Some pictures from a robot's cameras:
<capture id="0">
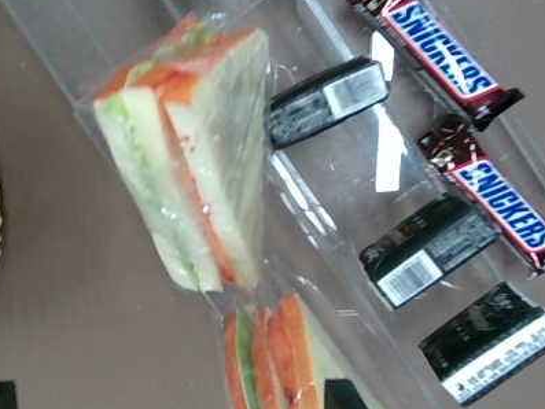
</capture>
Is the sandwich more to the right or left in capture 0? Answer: left
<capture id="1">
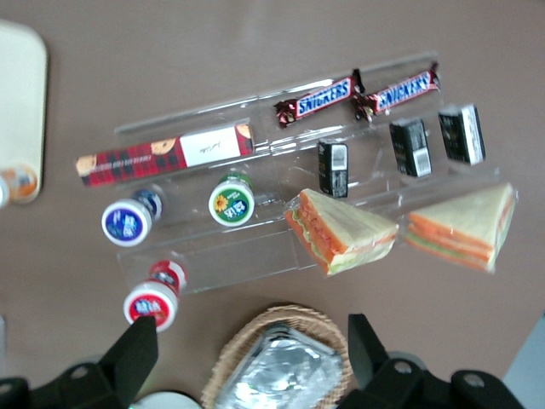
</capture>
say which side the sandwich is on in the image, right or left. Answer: right
